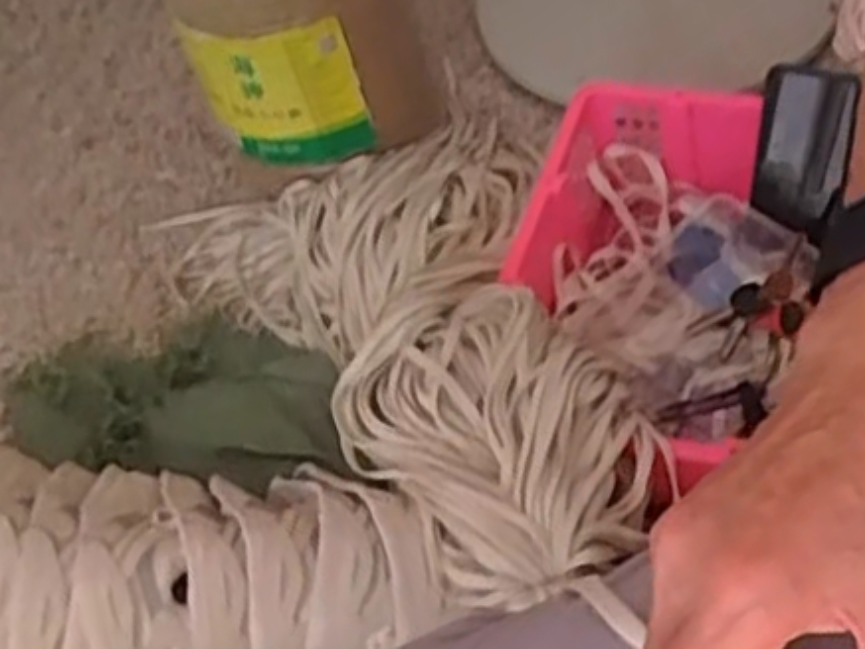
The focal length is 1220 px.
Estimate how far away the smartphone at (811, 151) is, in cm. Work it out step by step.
Opposite edges: (816, 67), (790, 230)
Real size parallel to the image plane ≈ 15.3 cm
Size in the image = √((816 − 790)² + (230 − 67)²) = 165 px
Depth = focal length × real size / size in the image = 1220 × 15.3 / 165 = 113.1 cm
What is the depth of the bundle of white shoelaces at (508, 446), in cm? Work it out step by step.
Opposite edges: (407, 299), (597, 566)
Real size parallel to the image plane ≈ 22.7 cm
Size in the image = √((597 − 407)² + (566 − 299)²) = 328 px
Depth = focal length × real size / size in the image = 1220 × 22.7 / 328 = 84.4 cm
